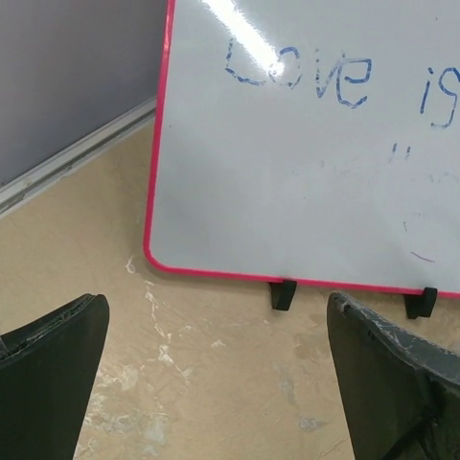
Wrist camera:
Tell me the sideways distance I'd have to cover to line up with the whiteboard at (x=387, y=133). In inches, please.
Right 5.2 inches.

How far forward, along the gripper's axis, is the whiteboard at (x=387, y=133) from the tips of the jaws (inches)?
Around 8.3 inches.

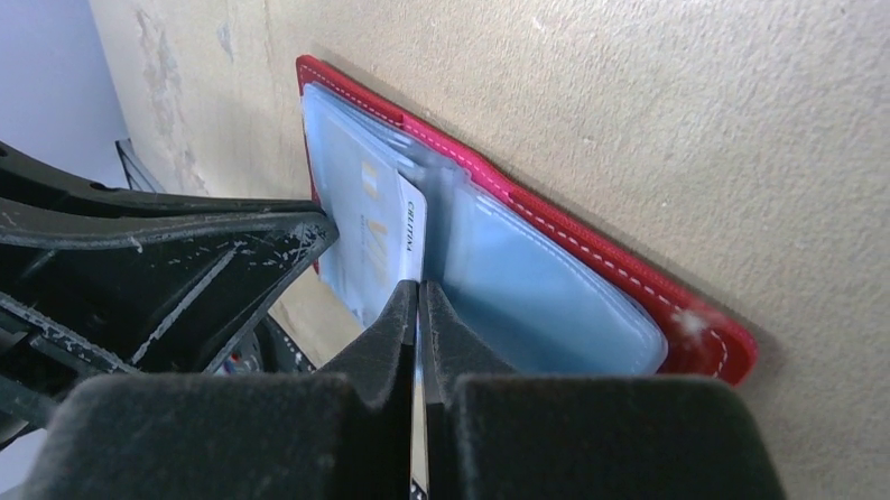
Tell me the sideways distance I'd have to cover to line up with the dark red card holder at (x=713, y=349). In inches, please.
Right 2.3 inches.

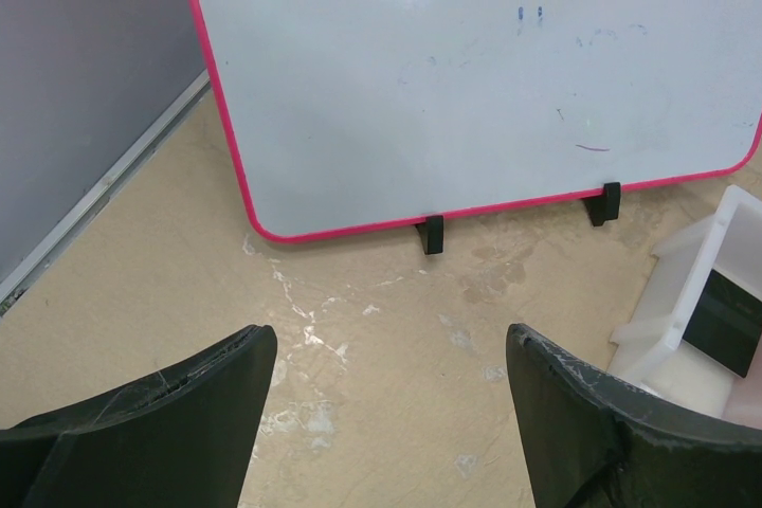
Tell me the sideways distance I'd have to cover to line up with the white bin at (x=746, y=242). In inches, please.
Right 10.6 inches.

